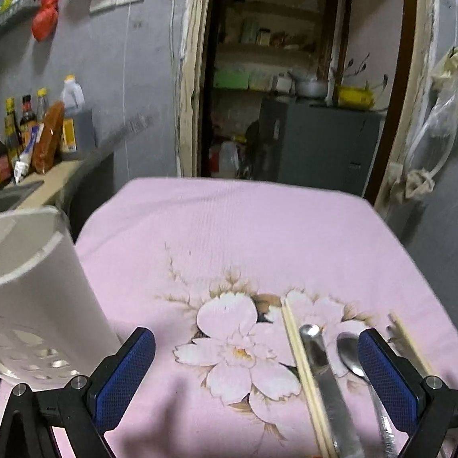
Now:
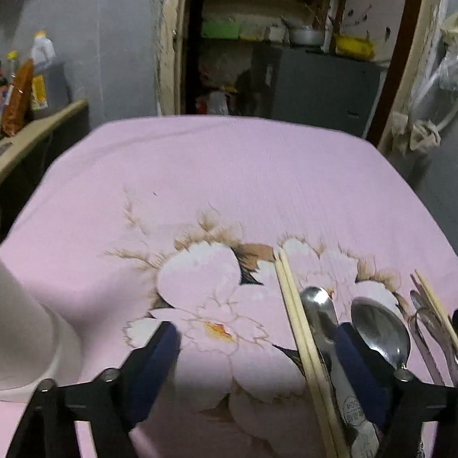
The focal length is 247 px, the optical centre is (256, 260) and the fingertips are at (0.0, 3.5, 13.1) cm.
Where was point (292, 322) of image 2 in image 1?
[292, 348]
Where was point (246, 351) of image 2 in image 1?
[261, 366]
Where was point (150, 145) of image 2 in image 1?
[181, 208]
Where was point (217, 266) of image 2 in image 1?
[240, 310]
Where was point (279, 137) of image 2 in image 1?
[286, 202]
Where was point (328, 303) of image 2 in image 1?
[318, 335]
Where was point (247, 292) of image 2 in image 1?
[262, 328]
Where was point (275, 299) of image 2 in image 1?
[280, 333]
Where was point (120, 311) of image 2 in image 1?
[170, 339]
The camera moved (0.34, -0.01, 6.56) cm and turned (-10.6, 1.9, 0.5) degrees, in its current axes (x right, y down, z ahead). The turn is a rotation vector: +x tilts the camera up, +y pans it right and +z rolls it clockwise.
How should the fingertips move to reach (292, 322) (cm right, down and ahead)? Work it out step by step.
Match in image 1: (292, 348)
Lens distortion: too large to triangulate
Depth ≈ 13.5 cm
Right of the camera = (x − centre x) × depth / focal length = (292 − 256) × 13.5 / 247 = 2.0 cm
Down from the camera = (y − centre y) × depth / focal length = (322 − 260) × 13.5 / 247 = 3.4 cm
From the fingertips = (right, down, depth) − fingertips = (2.0, 3.4, 13.5) − (0.0, 3.5, 13.1) = (2.0, -0.1, 0.4) cm
Would the fingertips close on that exact spot? maybe
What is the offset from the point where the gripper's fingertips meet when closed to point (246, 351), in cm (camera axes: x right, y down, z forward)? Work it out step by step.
Match in image 1: (261, 366)
Lens distortion: too large to triangulate
Depth ≈ 12.2 cm
Right of the camera ≈ -0.5 cm
Down from the camera ≈ 4.7 cm
From the fingertips = (right, down, depth) − fingertips = (-0.5, 4.7, 12.2) − (0.0, 3.5, 13.1) = (-0.5, 1.2, -0.9) cm
Would the fingertips close on that exact spot? yes
